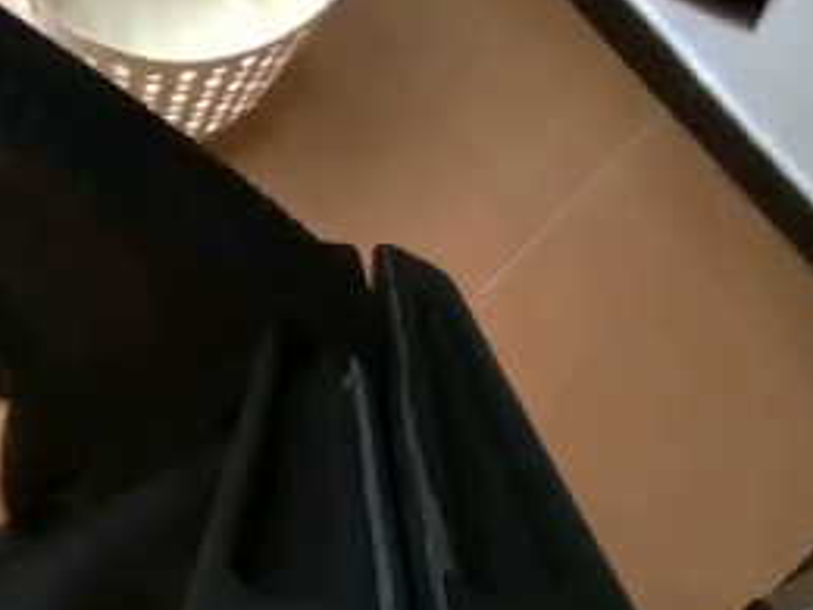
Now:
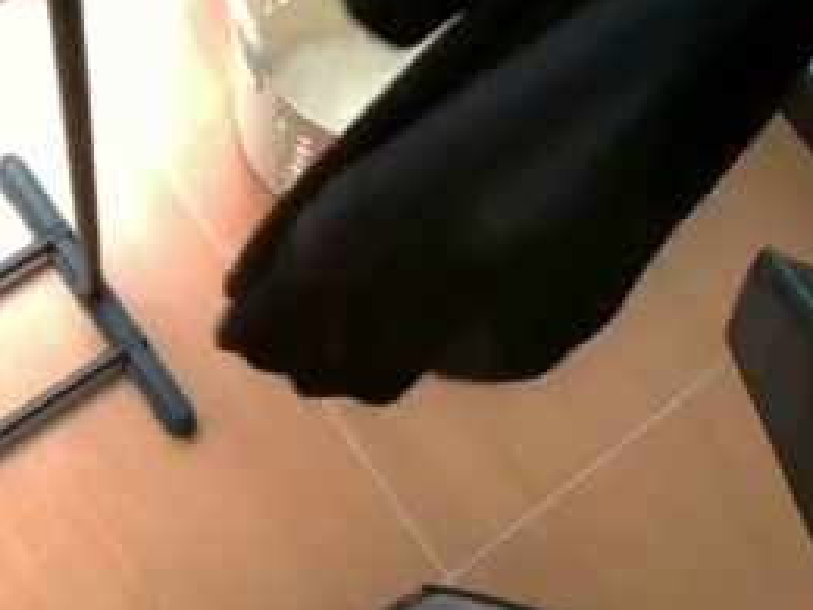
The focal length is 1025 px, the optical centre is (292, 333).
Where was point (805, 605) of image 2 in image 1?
[630, 456]
